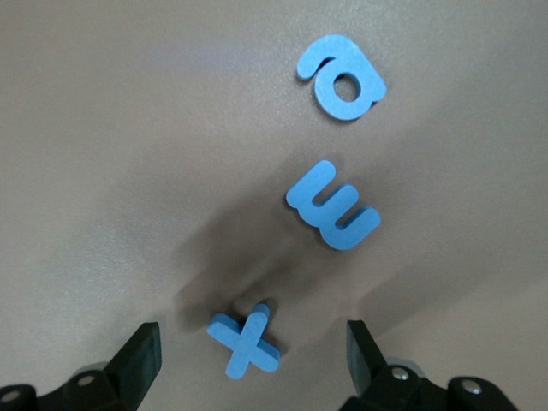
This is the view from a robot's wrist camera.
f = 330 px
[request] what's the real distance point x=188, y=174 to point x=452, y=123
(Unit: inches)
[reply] ~4.4 inches
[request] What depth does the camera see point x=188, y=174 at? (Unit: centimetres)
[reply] Maybe 14.5 centimetres.
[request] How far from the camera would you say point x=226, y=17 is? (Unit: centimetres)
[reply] Close to 13.1 centimetres.
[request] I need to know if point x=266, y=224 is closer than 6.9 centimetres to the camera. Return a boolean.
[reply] False
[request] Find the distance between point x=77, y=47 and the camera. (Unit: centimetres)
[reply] Estimated at 13.6 centimetres.
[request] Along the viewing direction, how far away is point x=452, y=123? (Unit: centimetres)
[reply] Roughly 13.5 centimetres from the viewpoint.
